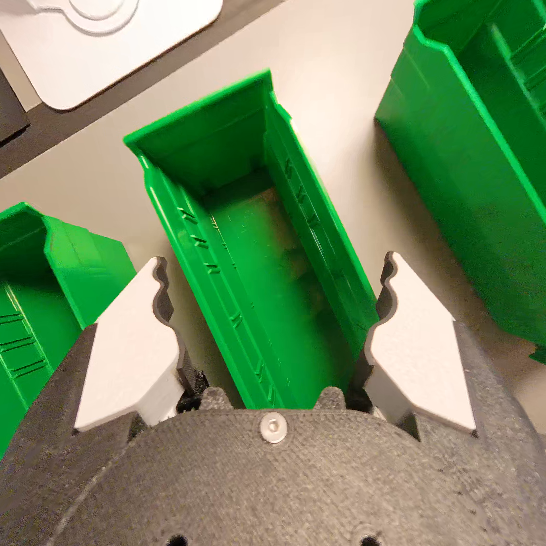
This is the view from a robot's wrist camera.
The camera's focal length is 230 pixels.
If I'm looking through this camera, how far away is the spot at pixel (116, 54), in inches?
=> 9.7 in
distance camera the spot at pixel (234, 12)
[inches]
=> 9.6 in
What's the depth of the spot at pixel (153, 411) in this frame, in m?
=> 0.062 m
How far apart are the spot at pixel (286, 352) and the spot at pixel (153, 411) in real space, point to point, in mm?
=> 200 mm
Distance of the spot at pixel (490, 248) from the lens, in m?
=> 0.190 m
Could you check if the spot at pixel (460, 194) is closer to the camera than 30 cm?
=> Yep
